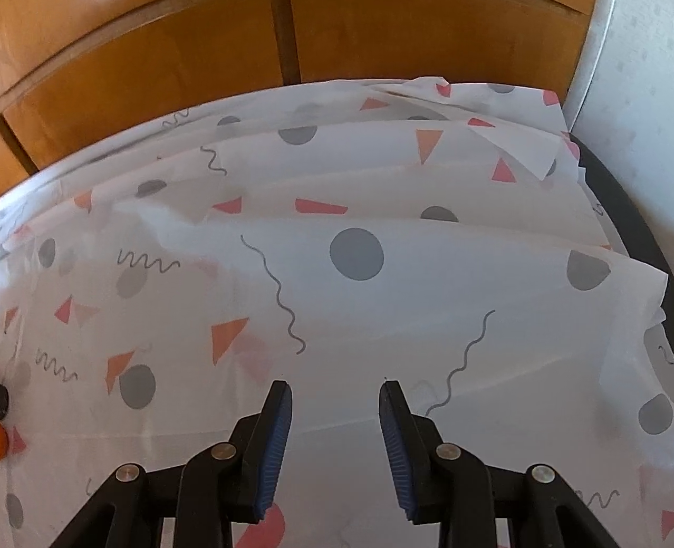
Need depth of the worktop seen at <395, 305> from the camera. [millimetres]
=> 183 millimetres
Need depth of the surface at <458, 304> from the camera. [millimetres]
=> 175 millimetres
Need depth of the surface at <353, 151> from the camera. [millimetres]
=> 242 millimetres
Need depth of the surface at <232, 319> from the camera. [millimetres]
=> 193 millimetres
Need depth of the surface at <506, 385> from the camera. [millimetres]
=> 158 millimetres
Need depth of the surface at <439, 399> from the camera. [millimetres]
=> 158 millimetres
